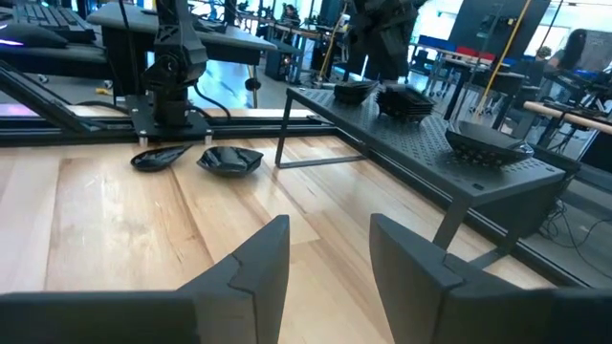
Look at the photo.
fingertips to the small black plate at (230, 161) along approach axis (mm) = 354
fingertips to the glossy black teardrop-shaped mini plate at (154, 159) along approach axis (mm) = 343
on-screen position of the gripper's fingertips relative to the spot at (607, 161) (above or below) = below
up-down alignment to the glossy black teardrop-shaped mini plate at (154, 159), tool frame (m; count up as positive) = -0.08
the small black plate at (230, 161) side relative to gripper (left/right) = left
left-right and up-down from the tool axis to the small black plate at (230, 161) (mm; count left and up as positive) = [+121, -93]
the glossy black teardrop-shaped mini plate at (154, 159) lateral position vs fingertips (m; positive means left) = +0.23
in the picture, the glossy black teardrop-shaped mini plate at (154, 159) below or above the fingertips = above
